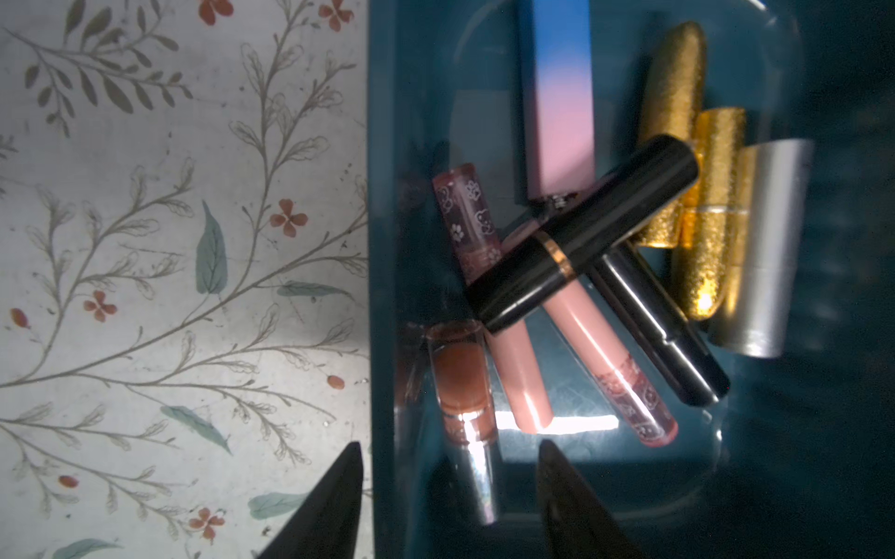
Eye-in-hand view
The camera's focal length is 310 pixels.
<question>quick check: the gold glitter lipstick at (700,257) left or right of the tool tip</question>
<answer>right</answer>
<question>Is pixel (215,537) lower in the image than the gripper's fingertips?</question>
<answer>yes</answer>
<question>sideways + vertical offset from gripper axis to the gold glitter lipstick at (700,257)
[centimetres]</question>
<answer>right by 9.6 cm, then up by 4.2 cm</answer>
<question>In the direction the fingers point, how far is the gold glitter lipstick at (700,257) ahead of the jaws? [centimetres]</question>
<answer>4.7 cm</answer>
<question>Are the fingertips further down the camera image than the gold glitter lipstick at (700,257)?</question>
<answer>yes</answer>
